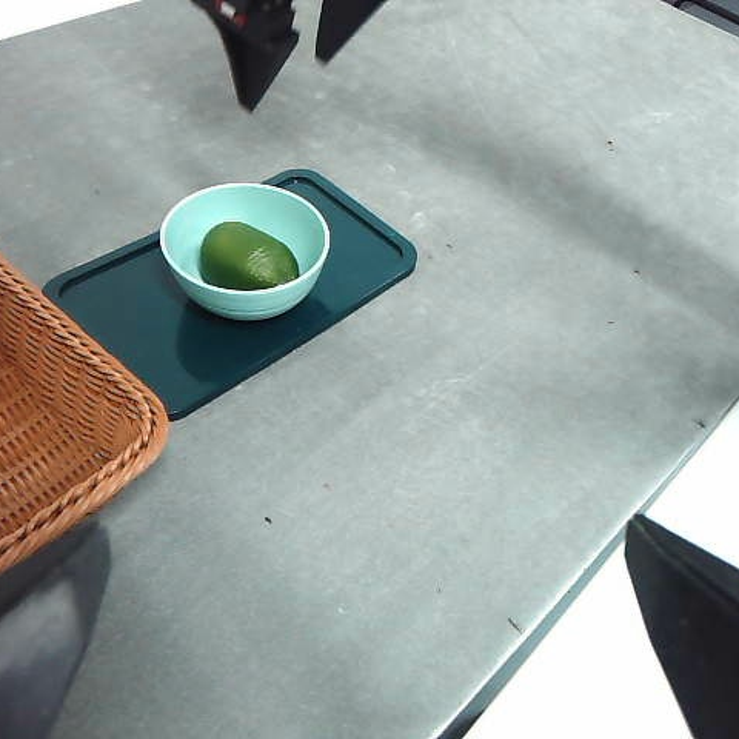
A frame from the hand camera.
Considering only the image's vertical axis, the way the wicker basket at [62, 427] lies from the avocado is down.
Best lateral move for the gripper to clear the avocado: right.
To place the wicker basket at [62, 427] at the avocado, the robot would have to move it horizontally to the right in the image.
